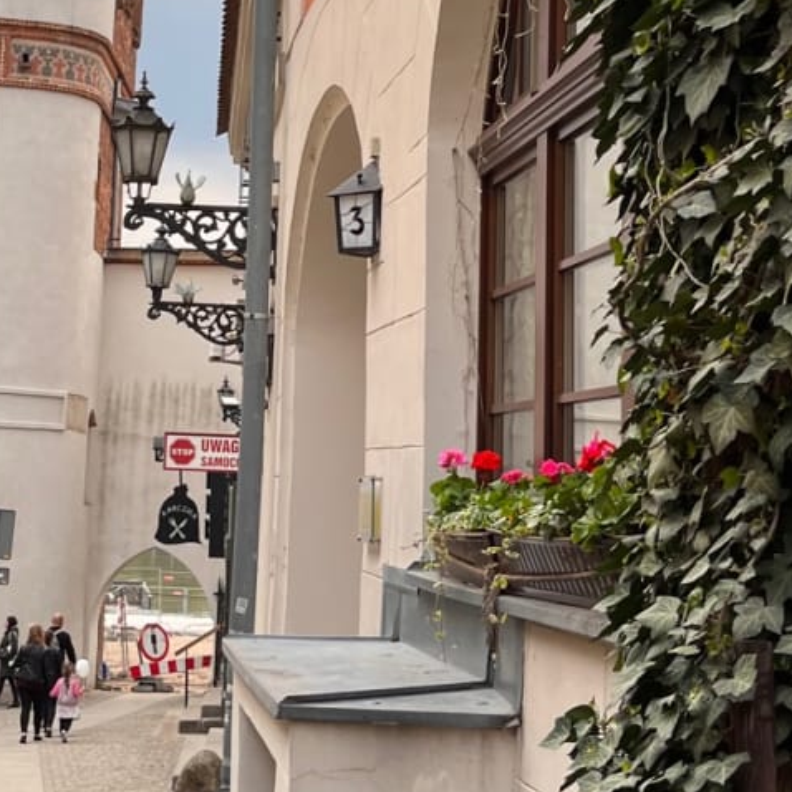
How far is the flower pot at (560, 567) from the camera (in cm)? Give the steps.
Edge pixels: (497, 555), (609, 583)
Physical size: about 26.8 cm
Size in the image = sqrt((609 - 497)^2 + (583 - 555)^2) = 115 px
Focal length: about 2030 px
Depth = focal length * physical size / size in the image = 2030 * 26.8 / 115 = 473.1 cm
